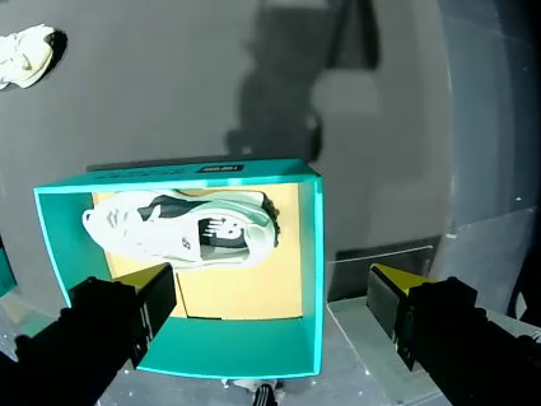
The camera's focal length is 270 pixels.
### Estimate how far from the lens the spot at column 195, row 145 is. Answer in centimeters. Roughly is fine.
The depth is 39 cm.

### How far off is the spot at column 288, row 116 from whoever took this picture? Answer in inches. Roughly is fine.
15 in.

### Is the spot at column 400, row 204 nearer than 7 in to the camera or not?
No.

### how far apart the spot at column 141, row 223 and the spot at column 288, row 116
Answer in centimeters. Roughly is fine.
25 cm or so.

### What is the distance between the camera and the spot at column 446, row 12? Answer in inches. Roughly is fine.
Around 37 in.

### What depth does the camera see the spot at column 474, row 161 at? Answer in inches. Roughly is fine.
Looks like 46 in.

